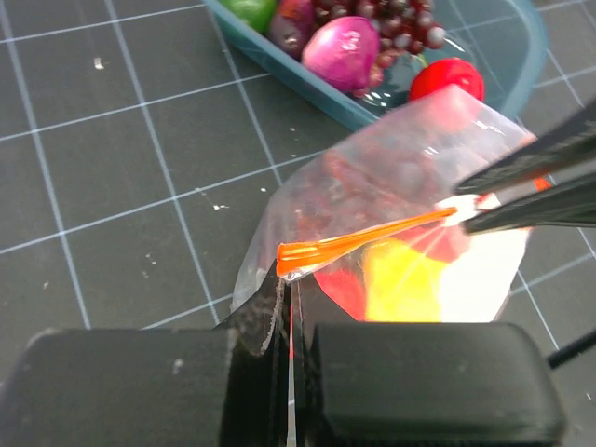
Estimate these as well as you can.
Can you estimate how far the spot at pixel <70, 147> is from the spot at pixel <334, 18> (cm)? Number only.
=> 28.9
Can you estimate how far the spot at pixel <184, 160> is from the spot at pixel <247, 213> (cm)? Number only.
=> 8.3
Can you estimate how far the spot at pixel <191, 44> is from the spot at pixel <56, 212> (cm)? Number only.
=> 22.8
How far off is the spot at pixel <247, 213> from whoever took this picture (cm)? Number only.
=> 36.4
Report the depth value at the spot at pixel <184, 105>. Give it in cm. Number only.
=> 38.3
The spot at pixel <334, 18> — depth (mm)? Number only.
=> 361
